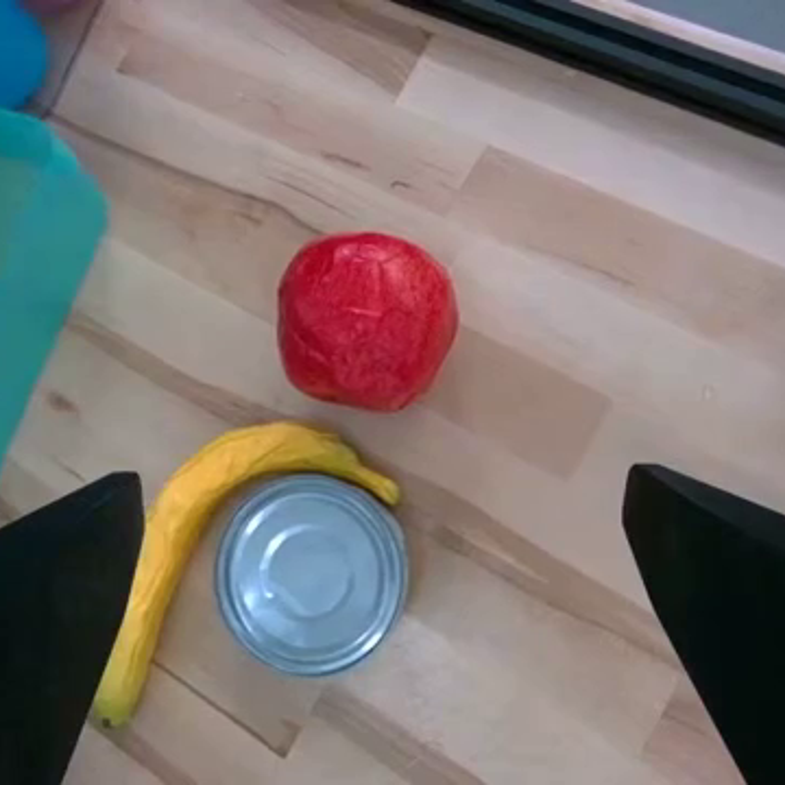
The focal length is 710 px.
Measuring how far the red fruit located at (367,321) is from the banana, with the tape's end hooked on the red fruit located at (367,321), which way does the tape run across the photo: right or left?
left
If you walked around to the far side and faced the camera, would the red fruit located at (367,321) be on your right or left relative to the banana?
left
